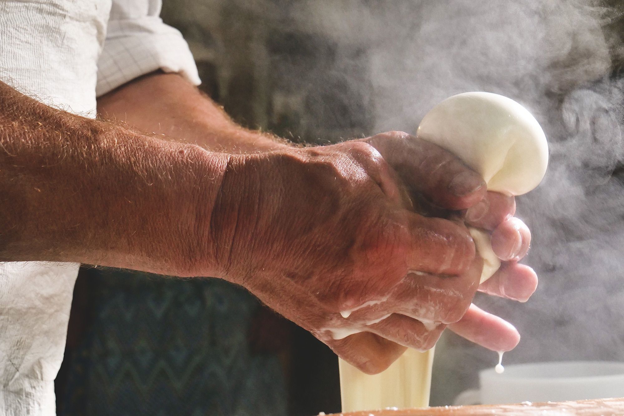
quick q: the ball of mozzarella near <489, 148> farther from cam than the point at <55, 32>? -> no
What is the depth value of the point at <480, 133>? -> 34.5 cm
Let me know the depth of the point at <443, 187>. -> 34.1 cm
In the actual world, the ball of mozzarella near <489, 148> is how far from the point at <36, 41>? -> 30.2 cm
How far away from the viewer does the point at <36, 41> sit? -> 41.7 cm
